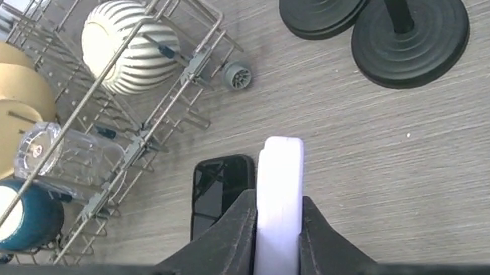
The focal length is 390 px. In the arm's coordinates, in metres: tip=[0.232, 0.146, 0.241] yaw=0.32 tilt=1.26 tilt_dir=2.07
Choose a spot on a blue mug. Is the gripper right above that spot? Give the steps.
Blue mug: pixel (37, 217)
Where the gripper would land: (405, 257)
Gap right in the image ~ -0.374 m
Gap up in the image ~ 0.046 m
Image right, in the arm's axes = (cos(yaw), sin(yaw)) = (cos(0.32), sin(0.32)) = (0.949, 0.315)
Image up, in the arm's axes = (-sin(yaw), cos(yaw)) = (-0.315, 0.949)
Move = gap right * image right + gap up * image up = -0.374 * (0.949, 0.315) + 0.046 * (-0.315, 0.949) = (-0.369, -0.074) m
New position = tip + move = (0.232, 0.146) + (-0.369, -0.074) = (-0.137, 0.072) m
Length of the move = sqrt((-0.369)**2 + (-0.074)**2) = 0.376 m
Lined up (within 0.02 m)? 0.376 >= 0.02, so no
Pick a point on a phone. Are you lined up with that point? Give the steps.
Phone: pixel (222, 177)
Where the gripper would land: (405, 257)
Gap right in the image ~ -0.185 m
Gap up in the image ~ 0.091 m
Image right, in the arm's axes = (cos(yaw), sin(yaw)) = (cos(0.32), sin(0.32)) = (0.949, 0.315)
Image up, in the arm's axes = (-sin(yaw), cos(yaw)) = (-0.315, 0.949)
Move = gap right * image right + gap up * image up = -0.185 * (0.949, 0.315) + 0.091 * (-0.315, 0.949) = (-0.204, 0.028) m
New position = tip + move = (0.232, 0.146) + (-0.204, 0.028) = (0.028, 0.174) m
Length of the move = sqrt((-0.204)**2 + 0.028**2) = 0.206 m
Lined up (within 0.02 m)? 0.206 >= 0.02, so no
